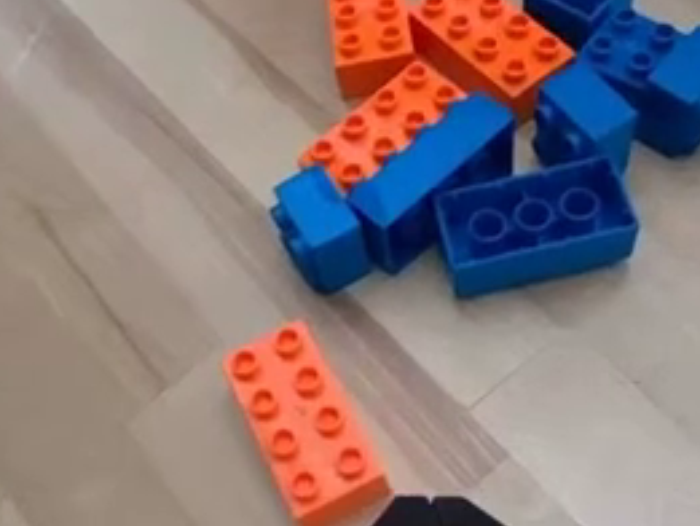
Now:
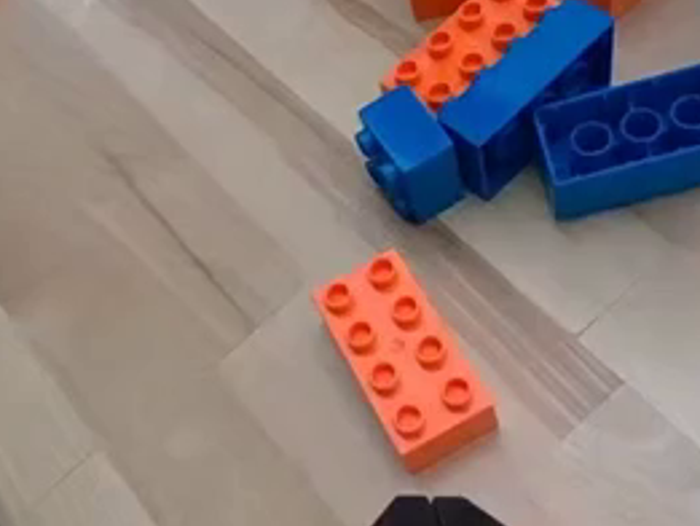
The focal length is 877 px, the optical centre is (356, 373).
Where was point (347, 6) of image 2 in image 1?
[272, 81]
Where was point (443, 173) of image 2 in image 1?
[351, 249]
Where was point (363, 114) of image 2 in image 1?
[278, 190]
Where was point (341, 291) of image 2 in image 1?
[248, 358]
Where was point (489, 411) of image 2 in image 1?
[380, 480]
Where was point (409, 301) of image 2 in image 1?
[311, 372]
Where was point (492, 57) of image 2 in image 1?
[402, 142]
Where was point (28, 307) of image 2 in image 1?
out of view
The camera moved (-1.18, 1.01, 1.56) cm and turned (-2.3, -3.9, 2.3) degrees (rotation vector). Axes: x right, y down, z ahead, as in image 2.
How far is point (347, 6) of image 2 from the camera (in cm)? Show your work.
Match in image 1: (272, 81)
Lens distortion: small
Without the rotation = (272, 81) rotated by (2.3, 3.9, -2.3) degrees = (319, 45)
Parallax in y = 45 - 6 = 39 px
Pixels from centre = 45 - 373 = -328 px
Depth = (focal length · move down - pixels from centre · move ahead) / parallax = (877 · 1.01 - (-328) · 1.56) / 39 = (885.77 - (-511.68)) / 39 = 1397.45 / 39 = 35.8 cm
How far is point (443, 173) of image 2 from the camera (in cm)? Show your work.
Match in image 1: (351, 249)
Lens distortion: small
Without the rotation = (351, 249) rotated by (2.3, 3.9, -2.3) degrees = (405, 212)
Parallax in y = 212 - 173 = 39 px
Pixels from centre = 212 - 373 = -161 px
Depth = (focal length · move down - pixels from centre · move ahead) / parallax = (877 · 1.01 - (-161) · 1.56) / 39 = (885.77 - (-251.16)) / 39 = 1136.93 / 39 = 29.2 cm
